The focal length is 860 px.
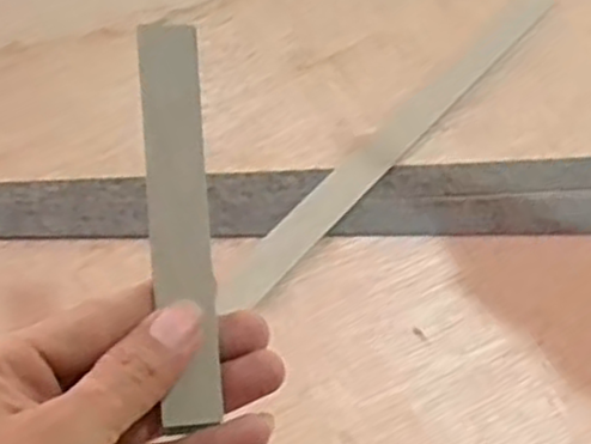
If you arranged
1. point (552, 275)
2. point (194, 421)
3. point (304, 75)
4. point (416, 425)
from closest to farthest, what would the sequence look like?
1. point (194, 421)
2. point (416, 425)
3. point (552, 275)
4. point (304, 75)

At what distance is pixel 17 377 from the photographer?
25.5cm

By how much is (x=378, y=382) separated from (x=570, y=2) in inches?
10.96

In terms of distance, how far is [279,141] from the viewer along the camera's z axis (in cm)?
44.7

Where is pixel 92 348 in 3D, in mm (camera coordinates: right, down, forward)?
(-64, 40, 268)

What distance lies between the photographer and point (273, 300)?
388 mm

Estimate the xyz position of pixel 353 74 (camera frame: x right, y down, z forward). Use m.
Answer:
(0.032, -0.082, 0.484)

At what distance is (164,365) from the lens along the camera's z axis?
0.265m

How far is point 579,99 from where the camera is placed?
48.1cm

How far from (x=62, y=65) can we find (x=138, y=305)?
23.0cm

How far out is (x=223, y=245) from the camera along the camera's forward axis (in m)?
0.404

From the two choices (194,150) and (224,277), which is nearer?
(194,150)

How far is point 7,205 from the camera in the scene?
1.336ft

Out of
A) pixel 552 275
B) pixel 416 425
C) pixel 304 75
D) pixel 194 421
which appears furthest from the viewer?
pixel 304 75

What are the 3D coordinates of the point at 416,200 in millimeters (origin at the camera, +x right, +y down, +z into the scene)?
(60, -11, 428)

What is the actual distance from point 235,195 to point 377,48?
13.8 centimetres

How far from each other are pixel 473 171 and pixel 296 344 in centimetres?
13.6

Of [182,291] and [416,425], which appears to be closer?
[182,291]

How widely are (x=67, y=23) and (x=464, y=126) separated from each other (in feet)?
0.751

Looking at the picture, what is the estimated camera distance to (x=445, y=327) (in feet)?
1.277

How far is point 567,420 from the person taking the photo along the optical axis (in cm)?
36.8

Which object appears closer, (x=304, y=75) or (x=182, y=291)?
(x=182, y=291)

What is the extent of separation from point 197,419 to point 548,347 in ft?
0.594
